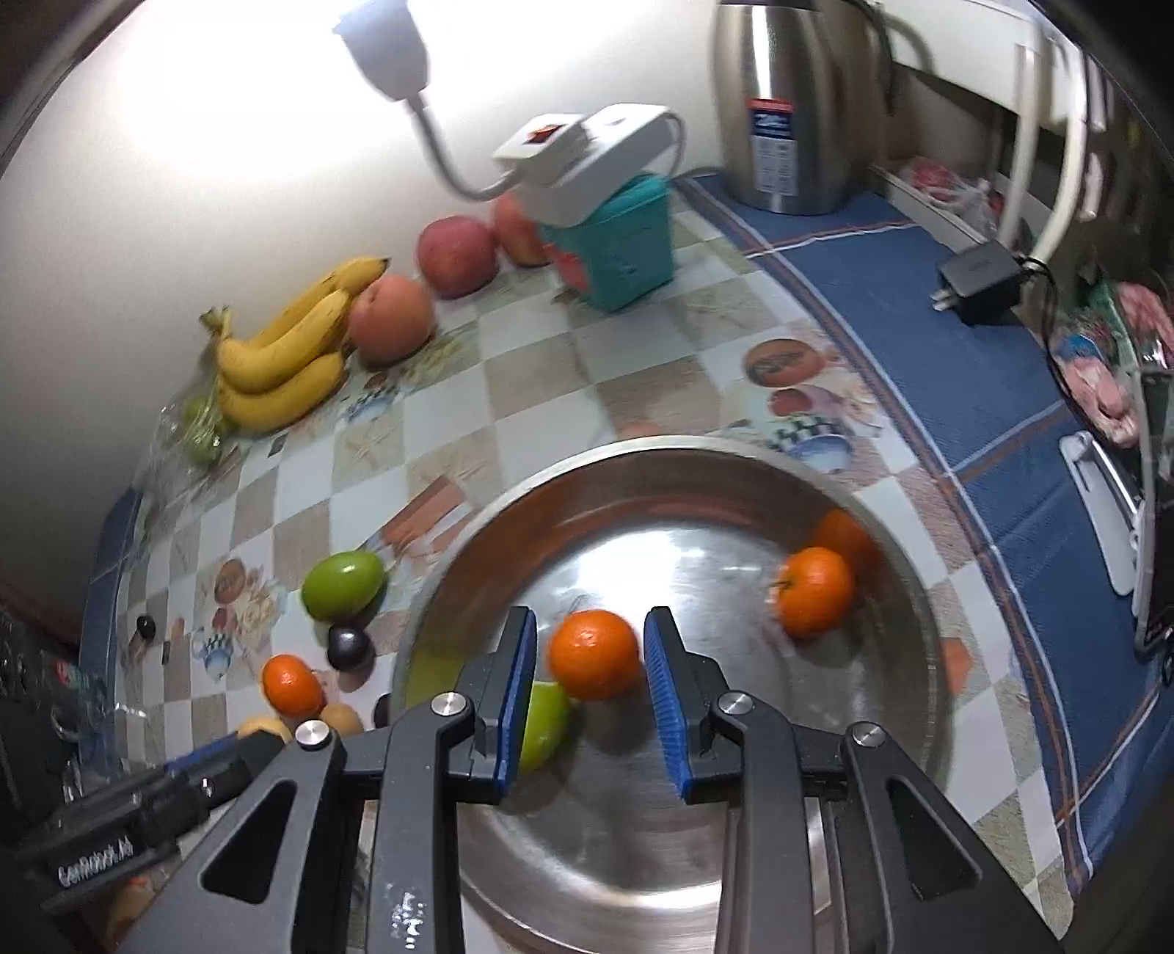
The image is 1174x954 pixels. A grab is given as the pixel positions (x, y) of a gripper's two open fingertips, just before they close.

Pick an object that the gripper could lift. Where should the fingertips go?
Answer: [[299, 608], [402, 619]]

